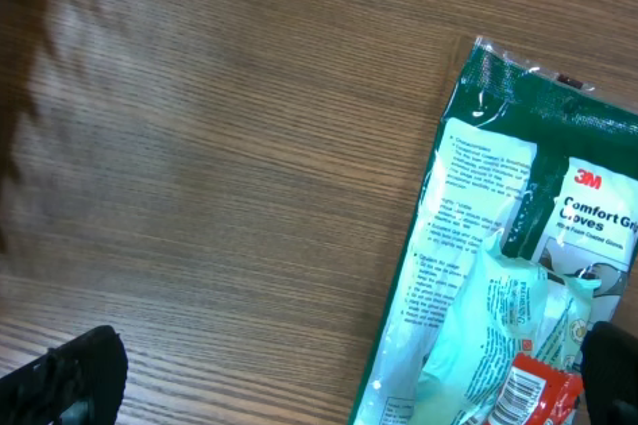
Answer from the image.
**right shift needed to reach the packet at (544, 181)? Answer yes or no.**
Yes.

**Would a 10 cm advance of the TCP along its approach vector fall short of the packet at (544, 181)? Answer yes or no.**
Yes.

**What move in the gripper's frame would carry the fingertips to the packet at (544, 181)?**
10.6 cm right, then 2.7 cm down, then 15.0 cm forward.

